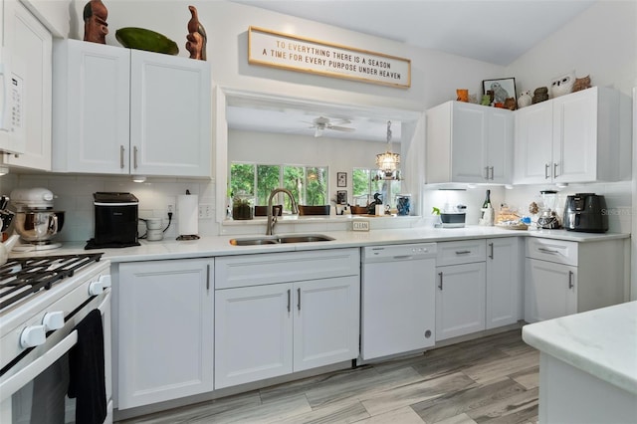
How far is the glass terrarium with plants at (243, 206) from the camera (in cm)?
260.5
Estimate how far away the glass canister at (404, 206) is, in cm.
324.8
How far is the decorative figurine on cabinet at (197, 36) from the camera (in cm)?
210.0
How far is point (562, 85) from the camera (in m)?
2.961
